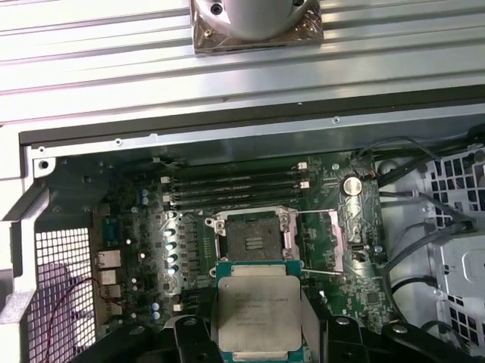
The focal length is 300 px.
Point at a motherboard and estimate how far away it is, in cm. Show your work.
Pixel: (176, 219)
Edge pixels: (97, 257), (383, 240)
Size in pixels = sqrt((383 - 97)^2 + (257 - 240)^2) = 287 px
Actual size: about 30.2 cm
Distance from the camera = focal length * actual size / size in pixels = 300 * 30.2 / 287 = 31.6 cm
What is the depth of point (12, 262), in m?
0.201
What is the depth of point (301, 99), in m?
0.367
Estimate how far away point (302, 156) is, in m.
0.335
